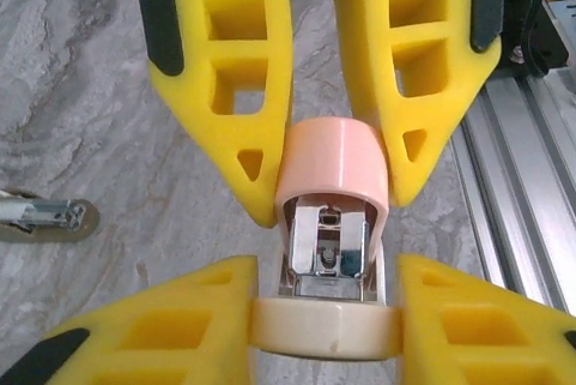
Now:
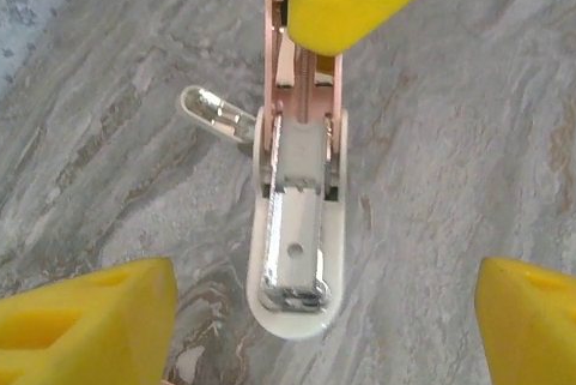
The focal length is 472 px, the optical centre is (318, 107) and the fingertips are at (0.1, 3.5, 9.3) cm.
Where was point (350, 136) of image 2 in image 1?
[123, 199]
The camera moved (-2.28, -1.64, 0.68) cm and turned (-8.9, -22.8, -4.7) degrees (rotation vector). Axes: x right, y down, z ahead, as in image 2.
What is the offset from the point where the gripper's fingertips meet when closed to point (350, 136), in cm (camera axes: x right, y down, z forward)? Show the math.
Match in image 1: (123, 199)
Lens distortion: small
Corrected for the turn = (123, 199) rotated by (8.9, 22.8, 4.7) degrees = (319, 112)
Parallax in x = 319 − 350 = -31 px
Pixels from centre = 319 − 318 = 1 px
Depth = (focal length × move right − pixels from centre × move ahead) / parallax = (472 × (-2.28) − 1 × 0.68) / (-31) = (-1076.16 − 0.68) / (-31) = -1076.84 / (-31) = 34.7 cm
Right of the camera = (x − centre x) × depth / focal length = (350 − 318) × 34.7 / 472 = 2.4 cm
Down from the camera = (y − centre y) × depth / focal length = (136 − 107) × 34.7 / 472 = 2.1 cm
Offset = (right, down, depth) − fingertips = (2.4, 2.1, 34.7) − (0.1, 3.5, 9.3) = (2.3, -1.4, 25.4) cm
Between the fingers? no
